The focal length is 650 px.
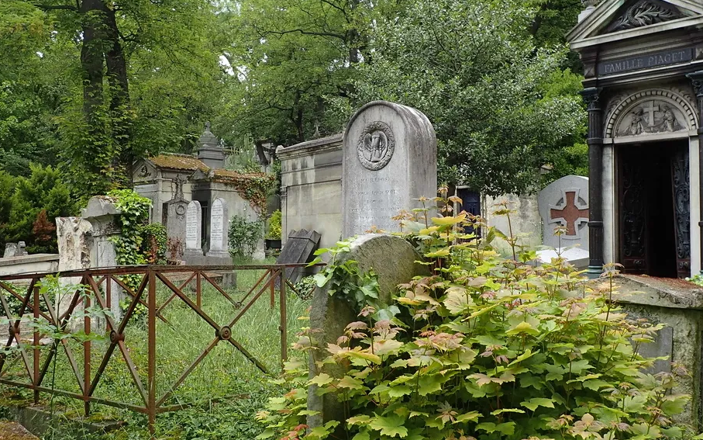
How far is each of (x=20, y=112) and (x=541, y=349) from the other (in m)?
26.5

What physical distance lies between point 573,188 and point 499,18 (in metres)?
4.38

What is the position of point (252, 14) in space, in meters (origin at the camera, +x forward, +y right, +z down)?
(22.58, -3.44, -7.13)

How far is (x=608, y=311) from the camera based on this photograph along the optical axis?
3016 millimetres

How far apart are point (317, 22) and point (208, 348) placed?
64.1ft

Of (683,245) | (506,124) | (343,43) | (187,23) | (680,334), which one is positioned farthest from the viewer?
(343,43)

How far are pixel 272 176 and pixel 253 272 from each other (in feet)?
18.8

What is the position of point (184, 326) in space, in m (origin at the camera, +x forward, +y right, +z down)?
(7.28, -1.85, 1.17)

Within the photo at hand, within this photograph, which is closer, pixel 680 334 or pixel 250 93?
pixel 680 334

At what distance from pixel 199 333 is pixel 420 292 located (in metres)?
4.17

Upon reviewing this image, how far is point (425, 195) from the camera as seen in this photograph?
8.18 m

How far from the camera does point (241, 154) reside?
29146 millimetres

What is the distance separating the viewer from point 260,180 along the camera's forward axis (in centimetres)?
2164

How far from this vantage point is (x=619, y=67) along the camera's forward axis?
8365 millimetres

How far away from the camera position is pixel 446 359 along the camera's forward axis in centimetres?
279

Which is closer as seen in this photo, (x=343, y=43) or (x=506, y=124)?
(x=506, y=124)

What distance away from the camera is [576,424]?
2.58m

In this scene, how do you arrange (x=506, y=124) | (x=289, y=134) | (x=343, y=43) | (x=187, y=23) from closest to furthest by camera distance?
(x=506, y=124)
(x=187, y=23)
(x=343, y=43)
(x=289, y=134)

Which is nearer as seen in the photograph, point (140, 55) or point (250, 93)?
point (140, 55)

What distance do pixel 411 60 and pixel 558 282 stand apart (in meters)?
10.6

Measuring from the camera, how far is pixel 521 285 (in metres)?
3.28

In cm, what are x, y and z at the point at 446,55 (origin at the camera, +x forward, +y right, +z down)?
(1309, 193, -332)

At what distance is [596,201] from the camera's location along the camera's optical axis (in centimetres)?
866
